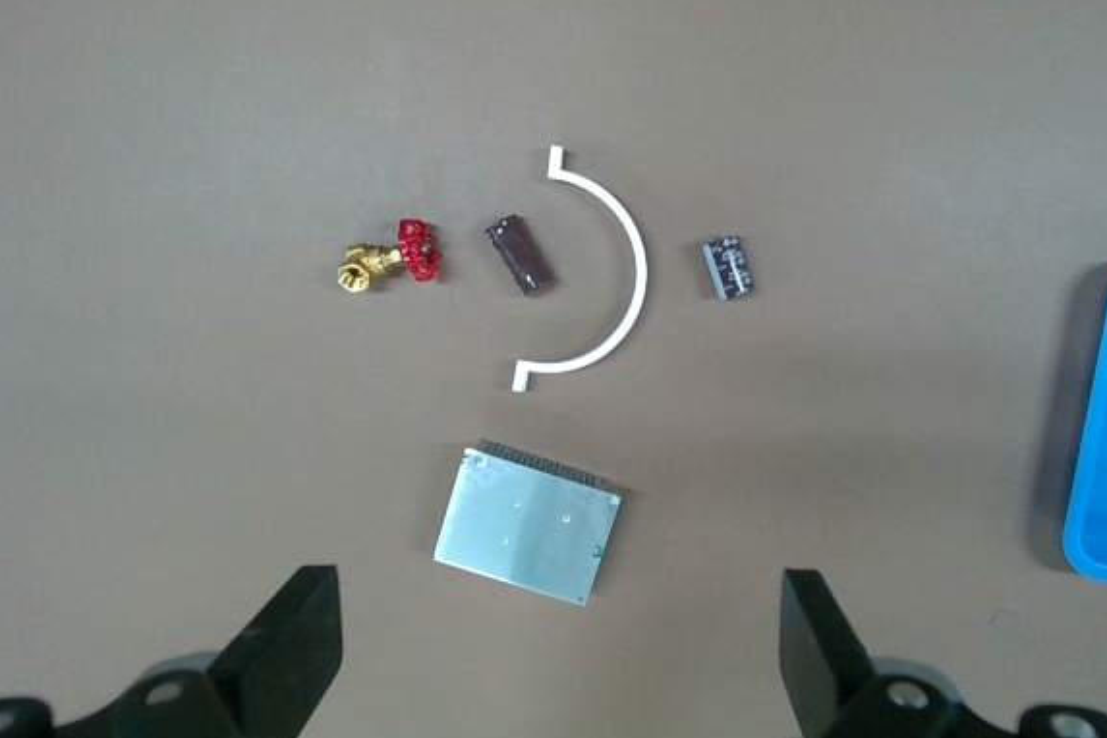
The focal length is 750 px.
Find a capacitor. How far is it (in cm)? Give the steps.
Pixel: (733, 267)
Opposite edges: (718, 237), (736, 296)
Size in pixels = sqrt((736 - 718)^2 + (296 - 237)^2) = 62 px
Actual size ≈ 4.9 cm
Depth = focal length * actual size / size in pixels = 750 * 4.9 / 62 = 59.3 cm
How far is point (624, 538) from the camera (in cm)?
63.7
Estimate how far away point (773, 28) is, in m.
0.59
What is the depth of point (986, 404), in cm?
62.3
